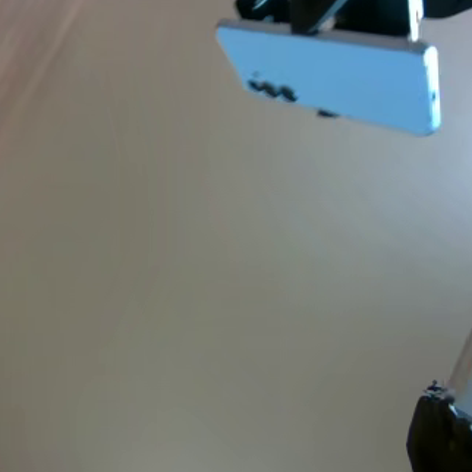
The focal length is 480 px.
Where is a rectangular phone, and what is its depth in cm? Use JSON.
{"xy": [356, 75], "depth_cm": 27.8}
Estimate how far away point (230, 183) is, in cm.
66.2
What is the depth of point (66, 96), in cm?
62.3
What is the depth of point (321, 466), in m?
0.67
